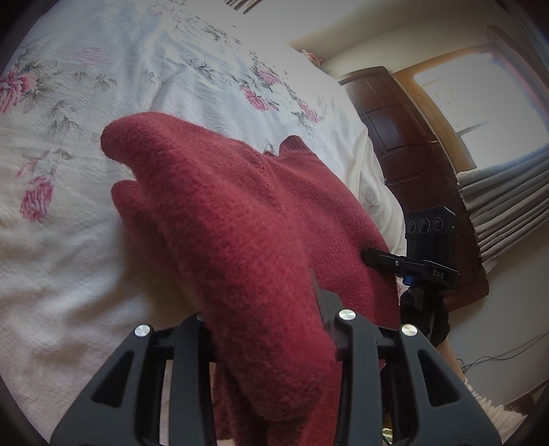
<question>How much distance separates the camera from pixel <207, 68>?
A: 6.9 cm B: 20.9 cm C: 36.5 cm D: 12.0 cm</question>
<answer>C</answer>
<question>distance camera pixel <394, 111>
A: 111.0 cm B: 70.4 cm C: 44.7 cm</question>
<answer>A</answer>
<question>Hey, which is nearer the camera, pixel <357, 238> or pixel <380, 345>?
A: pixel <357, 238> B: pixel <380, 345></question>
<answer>B</answer>
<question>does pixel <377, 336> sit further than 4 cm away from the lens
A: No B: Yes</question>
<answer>B</answer>
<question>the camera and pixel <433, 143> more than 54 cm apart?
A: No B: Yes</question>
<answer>B</answer>
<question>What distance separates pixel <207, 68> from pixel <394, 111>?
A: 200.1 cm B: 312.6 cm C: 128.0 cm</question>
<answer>C</answer>
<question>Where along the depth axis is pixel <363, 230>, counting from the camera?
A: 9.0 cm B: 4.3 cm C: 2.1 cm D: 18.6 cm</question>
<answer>D</answer>
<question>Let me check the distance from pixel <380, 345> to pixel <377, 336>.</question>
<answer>0.5 cm</answer>
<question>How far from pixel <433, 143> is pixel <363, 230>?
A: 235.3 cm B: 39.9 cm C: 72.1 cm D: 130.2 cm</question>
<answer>D</answer>
